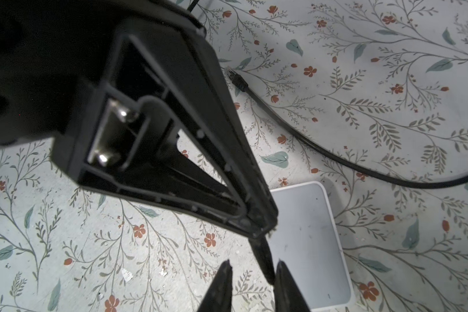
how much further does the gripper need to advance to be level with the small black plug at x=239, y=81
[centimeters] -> 22.0 centimeters
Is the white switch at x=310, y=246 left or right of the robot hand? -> right
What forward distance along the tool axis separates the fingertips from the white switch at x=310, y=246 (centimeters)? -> 6.5 centimeters
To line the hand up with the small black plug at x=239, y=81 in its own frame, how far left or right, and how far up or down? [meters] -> left: 0.016 meters; up: 0.059 meters
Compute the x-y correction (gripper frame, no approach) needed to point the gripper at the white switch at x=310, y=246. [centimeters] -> right: 5.5 centimeters; down: 6.0 centimeters
